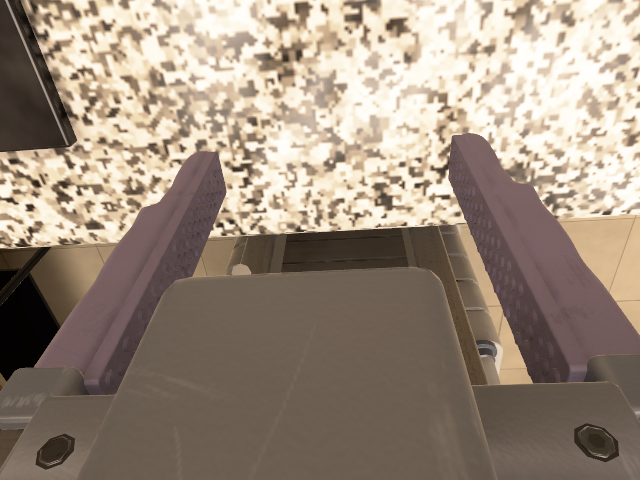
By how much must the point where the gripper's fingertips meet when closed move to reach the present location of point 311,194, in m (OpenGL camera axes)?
(-0.010, -0.001, -0.097)

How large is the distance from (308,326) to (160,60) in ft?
0.711

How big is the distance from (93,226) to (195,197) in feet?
0.570

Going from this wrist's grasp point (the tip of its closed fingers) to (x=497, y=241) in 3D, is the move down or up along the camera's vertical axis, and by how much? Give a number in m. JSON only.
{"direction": "down", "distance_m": 0.027}

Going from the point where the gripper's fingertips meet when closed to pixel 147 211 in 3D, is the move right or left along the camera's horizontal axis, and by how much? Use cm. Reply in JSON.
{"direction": "left", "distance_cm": 5.4}

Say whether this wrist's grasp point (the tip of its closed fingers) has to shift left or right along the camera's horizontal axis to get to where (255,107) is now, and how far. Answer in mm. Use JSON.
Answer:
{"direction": "left", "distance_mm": 38}

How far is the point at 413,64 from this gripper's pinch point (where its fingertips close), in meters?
0.088

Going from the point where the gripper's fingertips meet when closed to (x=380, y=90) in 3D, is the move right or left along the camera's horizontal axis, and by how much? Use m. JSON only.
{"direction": "right", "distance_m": 0.025}

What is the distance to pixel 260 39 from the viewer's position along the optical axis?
0.712 ft

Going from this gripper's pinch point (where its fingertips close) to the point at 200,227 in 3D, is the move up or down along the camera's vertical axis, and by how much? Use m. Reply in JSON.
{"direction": "down", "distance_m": 0.023}

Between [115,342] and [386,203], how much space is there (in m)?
0.195

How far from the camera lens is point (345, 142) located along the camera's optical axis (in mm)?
245

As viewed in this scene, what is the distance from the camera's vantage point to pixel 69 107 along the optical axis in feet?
0.784

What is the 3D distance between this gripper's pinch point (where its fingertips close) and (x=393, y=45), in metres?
0.086

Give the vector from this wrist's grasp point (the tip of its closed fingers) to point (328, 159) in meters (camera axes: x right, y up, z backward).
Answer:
(0.000, 0.016, -0.084)

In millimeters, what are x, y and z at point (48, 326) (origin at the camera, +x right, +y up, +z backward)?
(-774, -247, -1325)

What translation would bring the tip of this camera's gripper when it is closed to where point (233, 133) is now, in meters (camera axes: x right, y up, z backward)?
(-0.050, 0.029, -0.078)

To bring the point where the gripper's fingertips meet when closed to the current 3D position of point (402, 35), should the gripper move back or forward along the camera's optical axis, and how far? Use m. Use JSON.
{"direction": "forward", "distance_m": 0.047}

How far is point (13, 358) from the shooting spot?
1410 mm

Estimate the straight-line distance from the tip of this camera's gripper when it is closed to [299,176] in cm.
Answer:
9.2
